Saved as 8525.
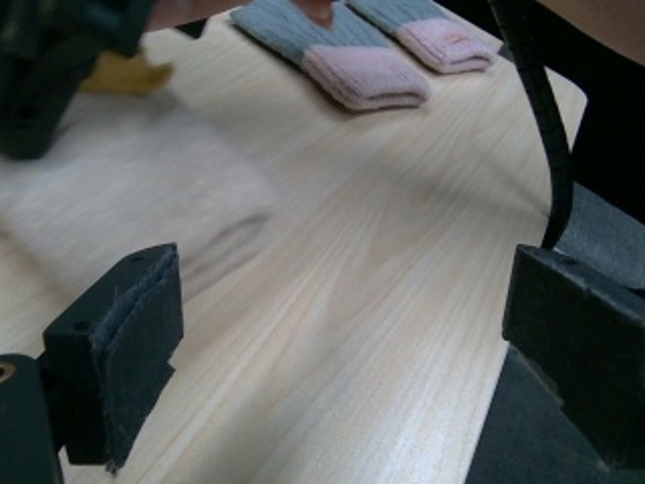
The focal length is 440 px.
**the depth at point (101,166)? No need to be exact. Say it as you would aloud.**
eighteen centimetres

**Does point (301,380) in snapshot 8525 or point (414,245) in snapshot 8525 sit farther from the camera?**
point (414,245) in snapshot 8525

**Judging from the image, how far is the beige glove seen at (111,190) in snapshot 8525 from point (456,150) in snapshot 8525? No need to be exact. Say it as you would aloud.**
twenty centimetres

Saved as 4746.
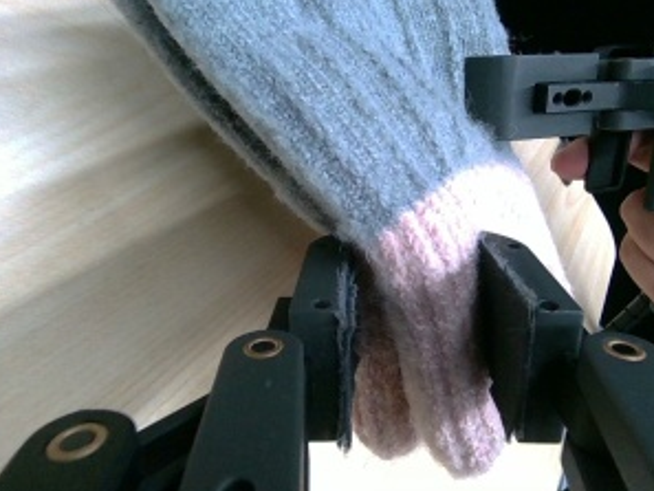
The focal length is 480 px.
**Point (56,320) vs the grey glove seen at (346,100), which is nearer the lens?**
the grey glove seen at (346,100)

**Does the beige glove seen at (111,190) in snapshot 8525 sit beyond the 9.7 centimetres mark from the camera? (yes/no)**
yes

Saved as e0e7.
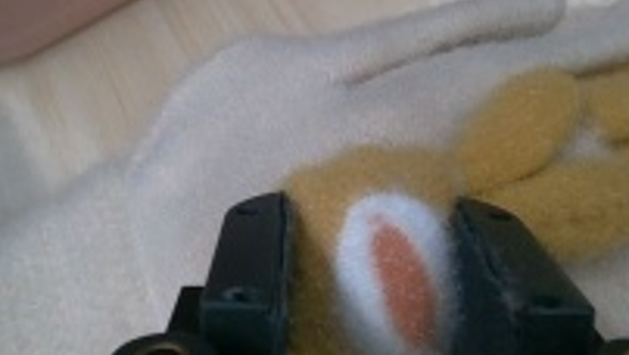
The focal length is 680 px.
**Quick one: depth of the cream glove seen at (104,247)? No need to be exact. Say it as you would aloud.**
eighteen centimetres

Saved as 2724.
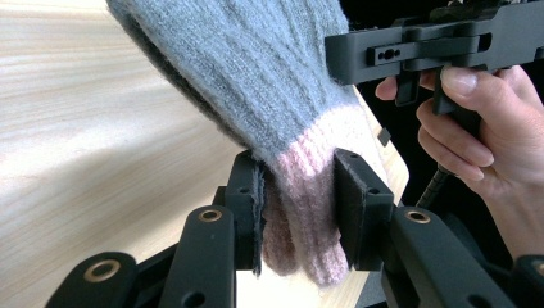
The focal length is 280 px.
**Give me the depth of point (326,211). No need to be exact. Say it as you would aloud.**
nine centimetres

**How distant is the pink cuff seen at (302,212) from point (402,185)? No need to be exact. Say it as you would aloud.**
forty-one centimetres

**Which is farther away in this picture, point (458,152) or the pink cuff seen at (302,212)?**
point (458,152)

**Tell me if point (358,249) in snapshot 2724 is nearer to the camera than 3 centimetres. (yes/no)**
no

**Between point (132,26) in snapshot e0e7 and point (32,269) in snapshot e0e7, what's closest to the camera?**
point (32,269) in snapshot e0e7

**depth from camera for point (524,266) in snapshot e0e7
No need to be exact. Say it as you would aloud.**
eight centimetres

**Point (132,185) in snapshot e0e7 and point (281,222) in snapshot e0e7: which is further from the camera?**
point (132,185) in snapshot e0e7

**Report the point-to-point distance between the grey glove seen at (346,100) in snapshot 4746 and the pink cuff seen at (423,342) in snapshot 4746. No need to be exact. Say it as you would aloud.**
five centimetres

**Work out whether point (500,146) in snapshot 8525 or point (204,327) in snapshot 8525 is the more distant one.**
point (500,146) in snapshot 8525

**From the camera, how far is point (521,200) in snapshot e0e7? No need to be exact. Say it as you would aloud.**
twelve centimetres

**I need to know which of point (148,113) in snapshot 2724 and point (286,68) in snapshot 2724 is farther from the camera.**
point (148,113) in snapshot 2724

